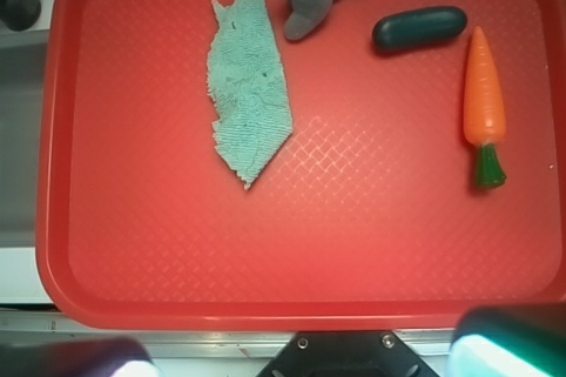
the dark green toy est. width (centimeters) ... 2.6
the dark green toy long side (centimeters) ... 7.1
